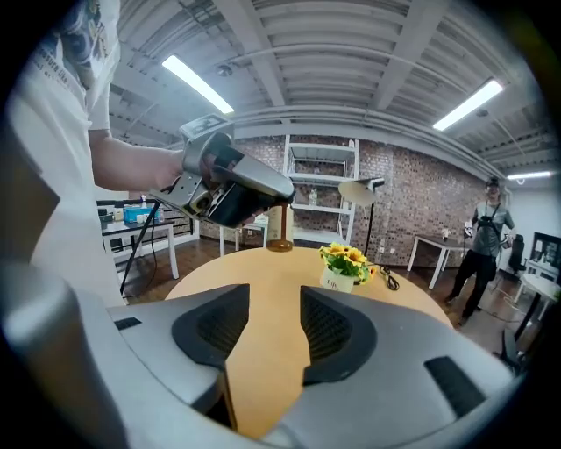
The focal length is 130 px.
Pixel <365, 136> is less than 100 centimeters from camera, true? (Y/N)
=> N.
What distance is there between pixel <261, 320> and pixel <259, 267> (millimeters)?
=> 310
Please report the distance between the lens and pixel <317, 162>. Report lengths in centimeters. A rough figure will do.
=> 226
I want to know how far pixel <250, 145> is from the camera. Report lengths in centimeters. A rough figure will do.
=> 257
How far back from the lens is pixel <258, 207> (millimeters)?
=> 194
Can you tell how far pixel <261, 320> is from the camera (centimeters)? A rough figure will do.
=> 31
